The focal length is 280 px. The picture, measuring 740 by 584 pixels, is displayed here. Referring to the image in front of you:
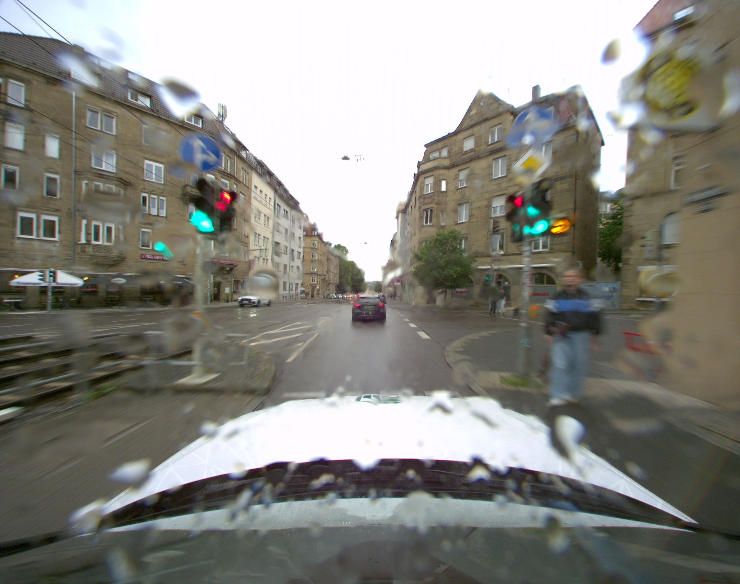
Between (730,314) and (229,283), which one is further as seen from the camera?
(229,283)

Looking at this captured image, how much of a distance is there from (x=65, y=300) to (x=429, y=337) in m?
29.3

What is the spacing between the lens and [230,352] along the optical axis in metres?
6.28

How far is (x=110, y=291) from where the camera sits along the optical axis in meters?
25.8

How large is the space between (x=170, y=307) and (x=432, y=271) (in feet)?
74.3

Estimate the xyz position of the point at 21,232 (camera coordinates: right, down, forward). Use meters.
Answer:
(-28.28, -4.58, 22.14)

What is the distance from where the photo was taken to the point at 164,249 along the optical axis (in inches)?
1126

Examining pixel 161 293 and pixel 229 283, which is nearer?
pixel 161 293

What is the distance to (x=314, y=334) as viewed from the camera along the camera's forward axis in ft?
32.2

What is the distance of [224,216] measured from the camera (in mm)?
4507

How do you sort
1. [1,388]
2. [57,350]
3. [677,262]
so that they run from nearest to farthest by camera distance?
[677,262]
[1,388]
[57,350]

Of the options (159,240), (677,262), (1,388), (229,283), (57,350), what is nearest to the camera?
(677,262)

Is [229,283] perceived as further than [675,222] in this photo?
Yes

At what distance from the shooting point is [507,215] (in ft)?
15.4

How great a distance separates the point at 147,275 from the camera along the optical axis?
2774cm

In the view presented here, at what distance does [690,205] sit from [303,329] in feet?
34.8

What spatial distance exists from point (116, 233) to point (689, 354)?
35.8m

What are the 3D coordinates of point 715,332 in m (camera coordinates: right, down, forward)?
(4.11, 0.50, 3.34)

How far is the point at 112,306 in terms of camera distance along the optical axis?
78.4 ft

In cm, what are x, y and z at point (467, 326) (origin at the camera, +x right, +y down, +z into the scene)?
(369, 142, 1111)

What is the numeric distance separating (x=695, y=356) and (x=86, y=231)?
36050mm

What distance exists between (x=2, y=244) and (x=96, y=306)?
278 inches

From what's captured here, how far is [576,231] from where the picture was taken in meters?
22.1
